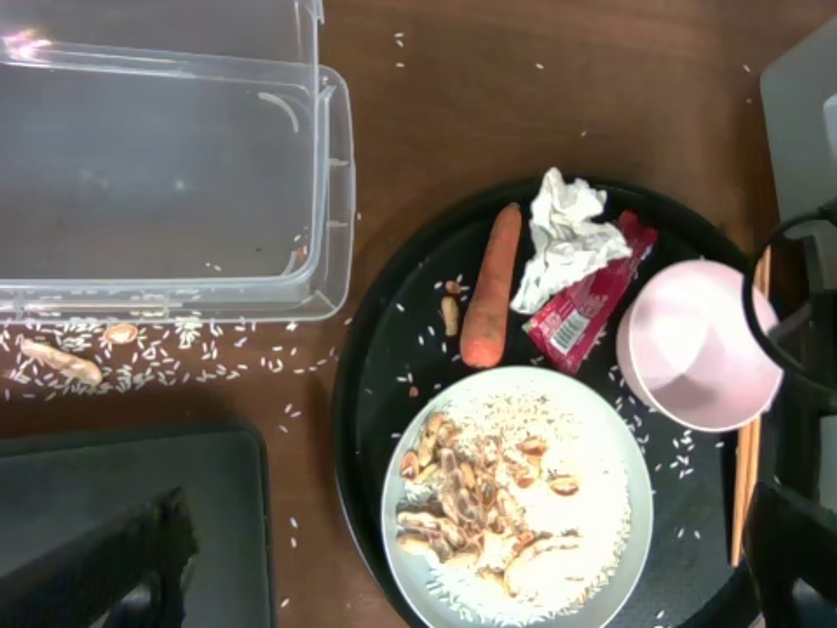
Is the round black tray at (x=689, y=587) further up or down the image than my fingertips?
down
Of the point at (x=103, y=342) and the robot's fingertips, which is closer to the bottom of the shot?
the robot's fingertips
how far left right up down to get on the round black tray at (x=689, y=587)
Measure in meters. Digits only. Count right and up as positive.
[+0.156, -0.286]
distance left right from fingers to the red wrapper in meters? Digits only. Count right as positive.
+0.066
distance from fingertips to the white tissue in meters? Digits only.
0.337
